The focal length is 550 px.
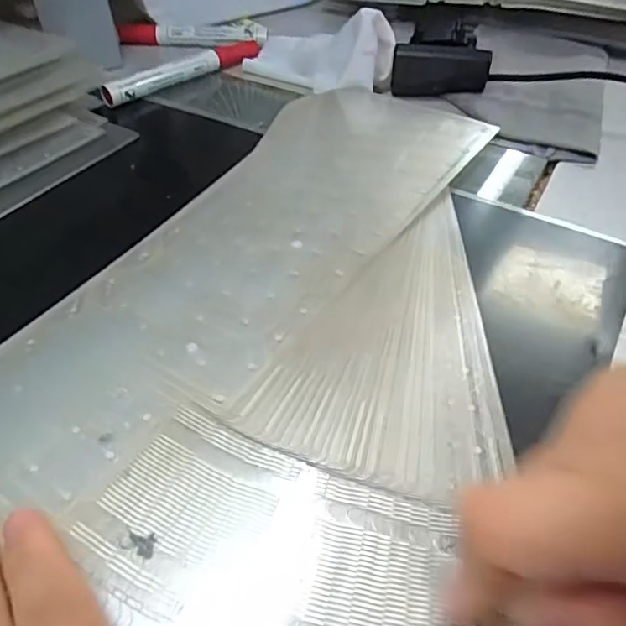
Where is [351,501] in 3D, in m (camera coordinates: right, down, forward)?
(0.013, 0.065, 0.189)

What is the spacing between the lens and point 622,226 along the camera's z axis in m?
0.395

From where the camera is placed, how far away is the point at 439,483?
195 millimetres

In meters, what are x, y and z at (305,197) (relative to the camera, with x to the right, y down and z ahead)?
(-0.004, -0.064, 0.305)

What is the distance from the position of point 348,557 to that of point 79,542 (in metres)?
0.086

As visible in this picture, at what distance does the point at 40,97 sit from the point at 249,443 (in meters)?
0.264

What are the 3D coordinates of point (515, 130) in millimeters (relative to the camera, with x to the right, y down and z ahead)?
(139, -125, 375)

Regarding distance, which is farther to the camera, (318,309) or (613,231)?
(613,231)

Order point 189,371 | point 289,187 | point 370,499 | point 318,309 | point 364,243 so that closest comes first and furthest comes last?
point 370,499 → point 189,371 → point 318,309 → point 364,243 → point 289,187

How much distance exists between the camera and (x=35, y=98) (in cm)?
33.1

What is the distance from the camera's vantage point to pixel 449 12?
1.624 ft

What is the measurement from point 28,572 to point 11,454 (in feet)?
0.182

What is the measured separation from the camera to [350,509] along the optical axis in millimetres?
187

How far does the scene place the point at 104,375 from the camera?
8.81 inches

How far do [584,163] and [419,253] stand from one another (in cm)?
15.8

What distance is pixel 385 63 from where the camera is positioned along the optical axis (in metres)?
0.415

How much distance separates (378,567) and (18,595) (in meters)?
0.105

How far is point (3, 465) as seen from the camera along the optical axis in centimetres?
19.7

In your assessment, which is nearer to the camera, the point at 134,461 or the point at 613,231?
the point at 134,461

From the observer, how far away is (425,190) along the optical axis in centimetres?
31.5

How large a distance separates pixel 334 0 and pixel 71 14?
0.802 feet

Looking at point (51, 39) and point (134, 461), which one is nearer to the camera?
point (134, 461)

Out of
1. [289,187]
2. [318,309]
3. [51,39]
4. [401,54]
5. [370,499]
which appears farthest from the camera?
[401,54]
